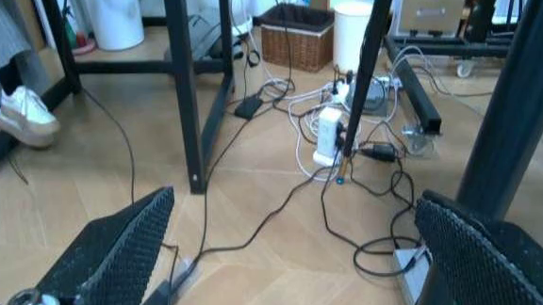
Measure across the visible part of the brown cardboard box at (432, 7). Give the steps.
Actual size ≈ 35.6 cm
Edge pixels: (402, 6), (462, 8)
Size in pixels = √((462 − 402)² + (8 − 6)²) = 60 px
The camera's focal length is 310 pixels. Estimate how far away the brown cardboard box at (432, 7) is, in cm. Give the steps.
Depth = focal length × actual size ÷ size in pixels = 310 × 35.6 ÷ 60 = 183.9 cm
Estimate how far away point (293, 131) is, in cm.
143.4
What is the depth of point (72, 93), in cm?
171.6
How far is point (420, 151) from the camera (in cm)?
127.5
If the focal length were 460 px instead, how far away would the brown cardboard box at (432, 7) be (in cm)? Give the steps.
Depth = focal length × actual size ÷ size in pixels = 460 × 35.6 ÷ 60 = 272.9 cm
